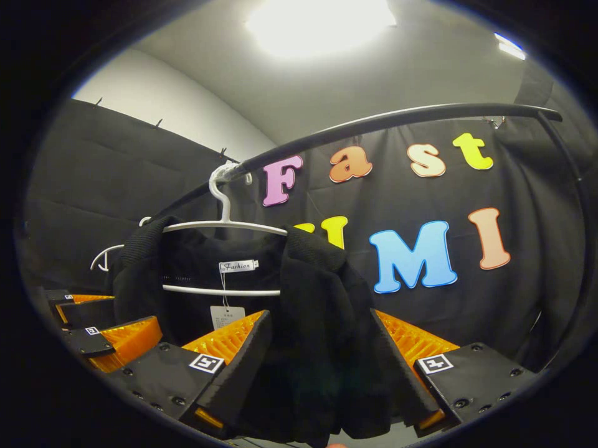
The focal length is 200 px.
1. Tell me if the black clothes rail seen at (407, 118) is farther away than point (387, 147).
no
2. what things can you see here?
black jacket, hanger, colorful letters, rail, dark curtain, ceiling light, gripper fingers
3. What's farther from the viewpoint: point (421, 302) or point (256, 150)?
I think point (256, 150).
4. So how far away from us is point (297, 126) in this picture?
It's 224.3 cm away.
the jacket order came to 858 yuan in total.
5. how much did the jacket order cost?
it cost 858 yuan.
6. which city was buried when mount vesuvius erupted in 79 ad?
pompeii was buried by that eruption, along with some nearby towns.
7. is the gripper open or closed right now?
it's open, with a wide gap between the two fingers.
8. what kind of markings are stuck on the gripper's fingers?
they have small square black and white tags on them.
